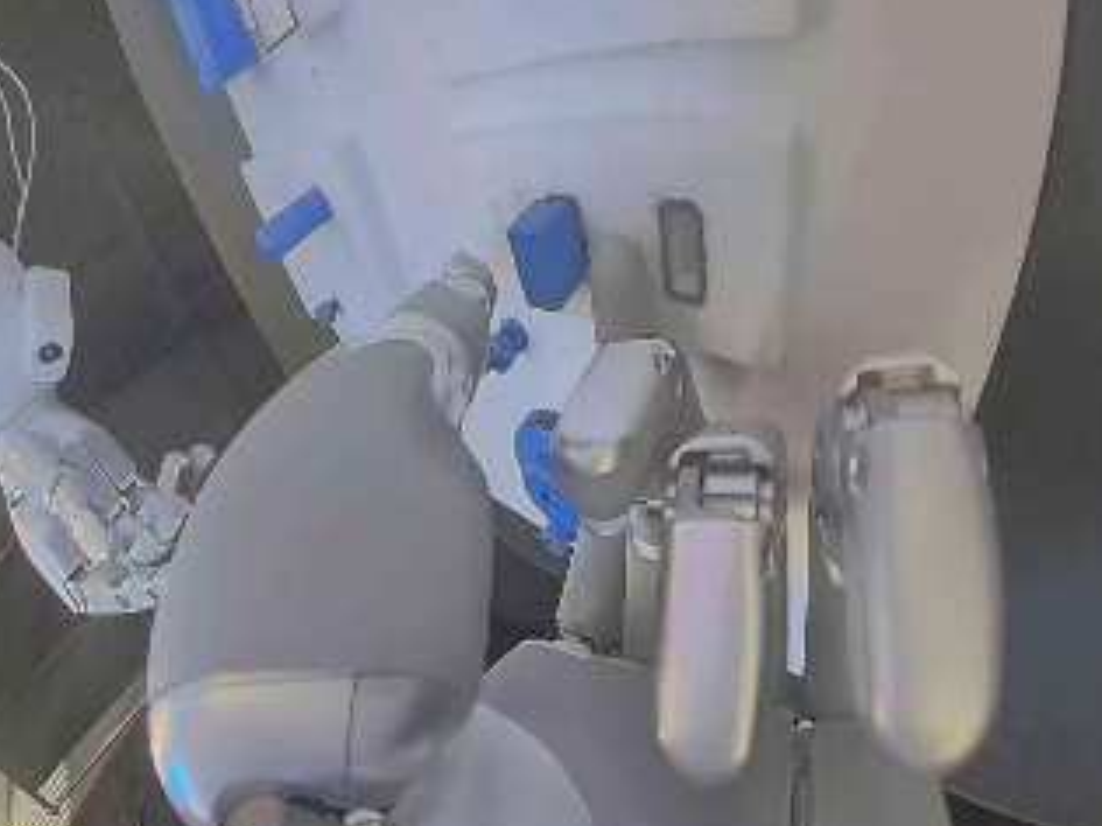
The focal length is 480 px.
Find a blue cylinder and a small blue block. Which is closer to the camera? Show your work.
Blue cylinder: pixel (306, 215), depth ≈ 20.5 cm
Small blue block: pixel (551, 250), depth ≈ 12.2 cm
Depths: 12.2 < 20.5
Answer: small blue block
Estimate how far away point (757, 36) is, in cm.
7.4
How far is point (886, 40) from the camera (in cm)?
6.4
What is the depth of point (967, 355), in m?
0.082
